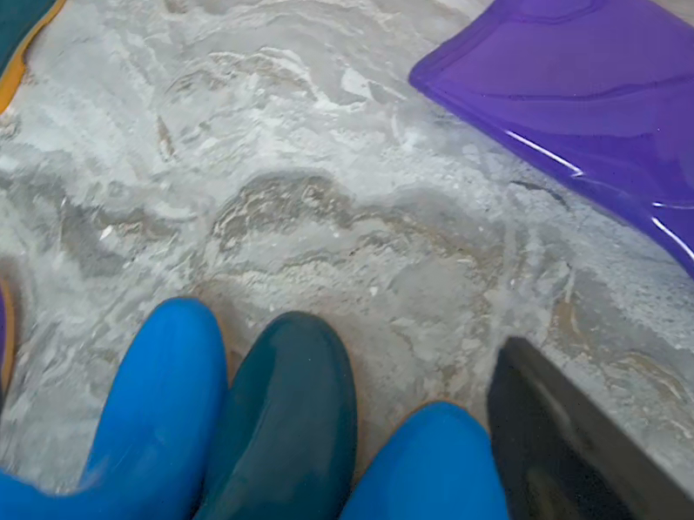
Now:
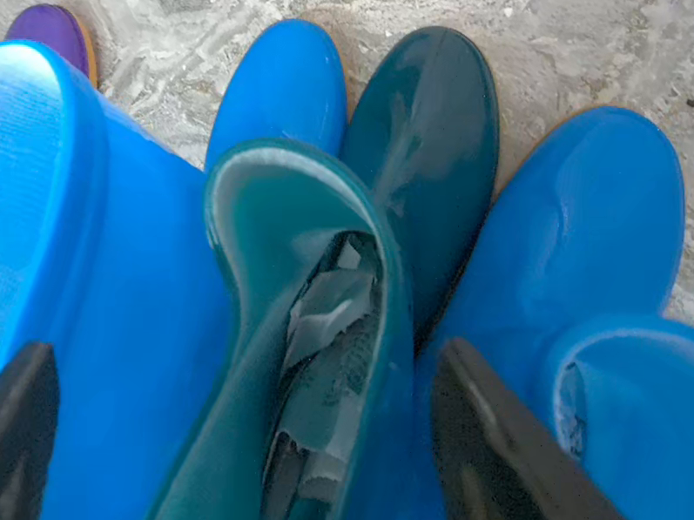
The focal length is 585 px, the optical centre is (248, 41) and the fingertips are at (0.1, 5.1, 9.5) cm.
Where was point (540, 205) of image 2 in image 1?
out of view
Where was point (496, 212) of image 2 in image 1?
out of view
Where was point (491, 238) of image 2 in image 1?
out of view
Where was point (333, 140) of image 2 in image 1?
[206, 429]
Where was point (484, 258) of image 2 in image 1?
out of view
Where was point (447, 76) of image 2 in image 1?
[297, 377]
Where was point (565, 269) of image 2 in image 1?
out of view
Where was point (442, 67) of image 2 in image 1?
[294, 367]
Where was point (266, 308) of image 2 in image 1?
out of view
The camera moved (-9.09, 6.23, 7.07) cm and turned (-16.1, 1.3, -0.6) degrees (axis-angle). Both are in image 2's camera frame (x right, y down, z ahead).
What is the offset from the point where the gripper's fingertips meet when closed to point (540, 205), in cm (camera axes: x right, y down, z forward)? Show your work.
In image 1: out of view, so can't triangulate
Depth: about 30.5 cm
Right of the camera: about 15.3 cm
Down from the camera: about 8.0 cm
Offset = (right, down, depth) - fingertips = (15.3, 8.0, 30.5) - (0.1, 5.1, 9.5) = (15.2, 2.9, 21.0) cm
Between the fingers? no
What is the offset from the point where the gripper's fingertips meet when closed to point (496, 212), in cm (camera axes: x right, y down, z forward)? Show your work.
In image 1: out of view, so can't triangulate
Depth: about 31.6 cm
Right of the camera: about 13.5 cm
Down from the camera: about 8.7 cm
Offset = (right, down, depth) - fingertips = (13.5, 8.7, 31.6) - (0.1, 5.1, 9.5) = (13.4, 3.6, 22.1) cm
Between the fingers? no
